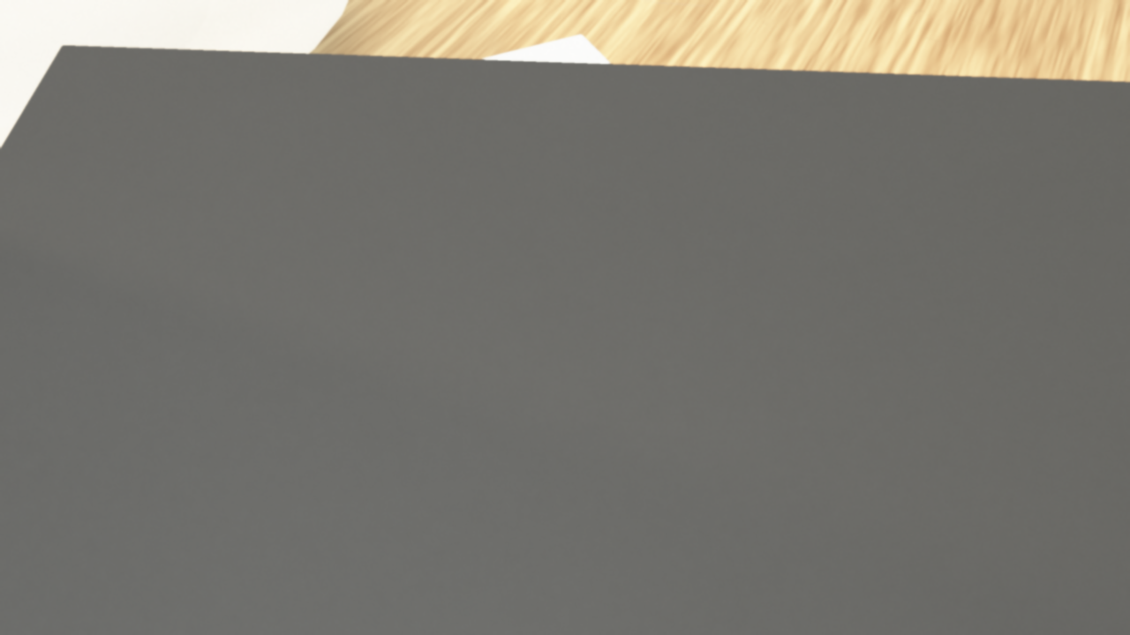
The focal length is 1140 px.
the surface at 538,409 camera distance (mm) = 127
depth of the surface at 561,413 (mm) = 127
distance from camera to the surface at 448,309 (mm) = 138
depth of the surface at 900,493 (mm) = 120
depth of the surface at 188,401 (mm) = 126
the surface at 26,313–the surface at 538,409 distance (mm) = 62
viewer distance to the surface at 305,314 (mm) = 136
